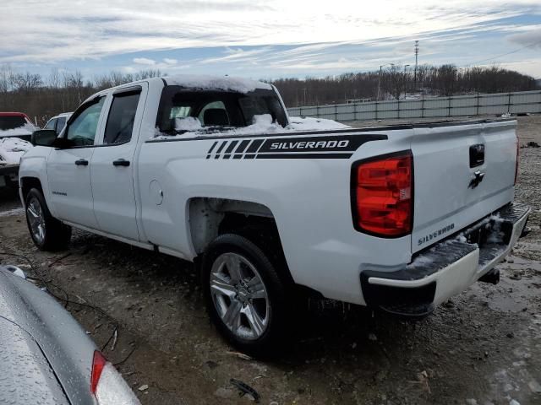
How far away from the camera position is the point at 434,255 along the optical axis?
7.67 feet

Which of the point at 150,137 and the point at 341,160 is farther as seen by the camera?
the point at 150,137

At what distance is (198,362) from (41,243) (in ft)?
11.9

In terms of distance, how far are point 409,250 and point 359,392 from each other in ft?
3.16

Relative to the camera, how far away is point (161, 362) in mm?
2980

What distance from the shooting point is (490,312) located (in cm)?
346

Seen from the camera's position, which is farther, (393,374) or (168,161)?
(168,161)

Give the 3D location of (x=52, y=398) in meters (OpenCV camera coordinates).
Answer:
(-0.67, 0.60, 1.35)

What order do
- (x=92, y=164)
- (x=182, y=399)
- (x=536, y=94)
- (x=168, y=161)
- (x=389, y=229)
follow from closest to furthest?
1. (x=389, y=229)
2. (x=182, y=399)
3. (x=168, y=161)
4. (x=92, y=164)
5. (x=536, y=94)

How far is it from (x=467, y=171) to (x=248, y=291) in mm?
1554

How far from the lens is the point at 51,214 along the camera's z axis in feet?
17.3

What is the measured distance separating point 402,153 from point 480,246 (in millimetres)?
1242

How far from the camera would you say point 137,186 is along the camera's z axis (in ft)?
11.7

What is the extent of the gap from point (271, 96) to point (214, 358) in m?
2.82

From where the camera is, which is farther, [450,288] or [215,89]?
[215,89]

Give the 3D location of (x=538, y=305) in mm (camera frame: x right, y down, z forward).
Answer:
(2159, 833, 3523)

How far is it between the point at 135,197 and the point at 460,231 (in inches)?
97.5

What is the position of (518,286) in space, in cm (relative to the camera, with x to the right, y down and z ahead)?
(219, 74, 387)

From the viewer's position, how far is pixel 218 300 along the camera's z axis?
3.12 meters

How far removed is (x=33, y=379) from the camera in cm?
140

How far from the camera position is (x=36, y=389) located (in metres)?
1.36

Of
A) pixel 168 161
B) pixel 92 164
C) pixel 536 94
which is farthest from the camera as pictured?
pixel 536 94

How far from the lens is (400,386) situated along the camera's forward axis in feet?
8.61
